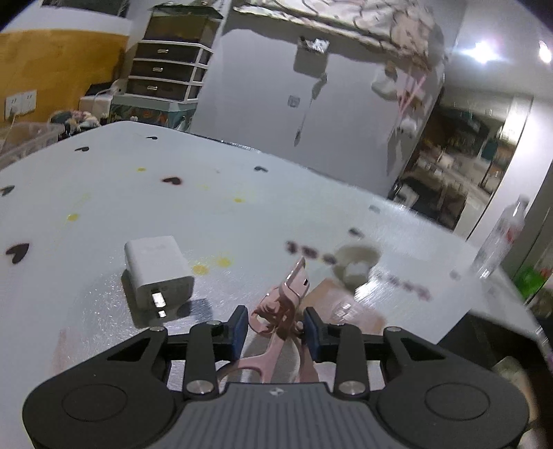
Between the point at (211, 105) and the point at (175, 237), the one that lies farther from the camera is the point at (211, 105).
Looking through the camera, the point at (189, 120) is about 44.5 inches away.
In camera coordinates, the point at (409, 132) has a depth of 41.7 inches.
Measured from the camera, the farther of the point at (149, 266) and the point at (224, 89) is the point at (224, 89).
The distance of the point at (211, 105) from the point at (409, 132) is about 39.5 inches.
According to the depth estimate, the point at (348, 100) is 41.7 inches from the camera.
